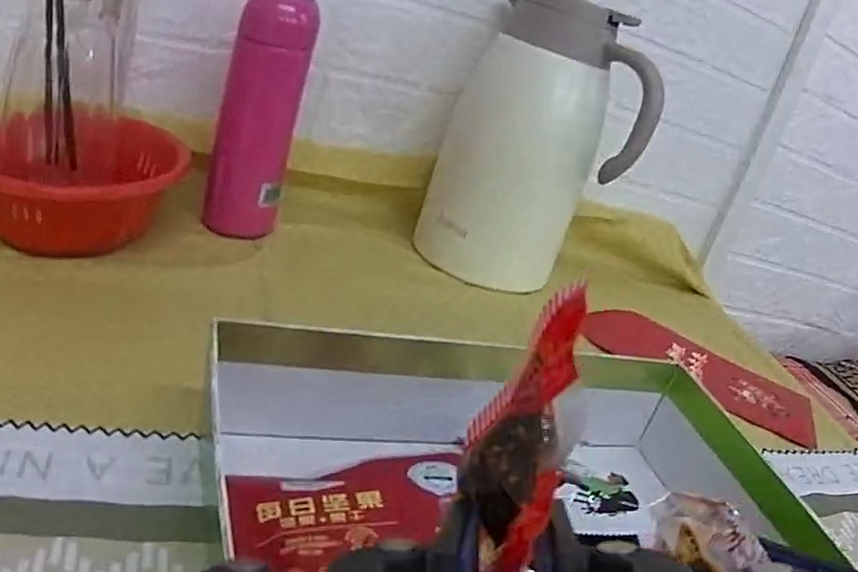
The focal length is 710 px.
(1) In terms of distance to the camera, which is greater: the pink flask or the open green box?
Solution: the pink flask
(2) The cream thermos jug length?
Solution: 26.3 centimetres
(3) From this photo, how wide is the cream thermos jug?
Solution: 14.9 centimetres
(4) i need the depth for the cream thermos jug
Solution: 56.9 centimetres
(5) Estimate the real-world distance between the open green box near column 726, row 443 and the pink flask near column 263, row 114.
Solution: 40.5 centimetres
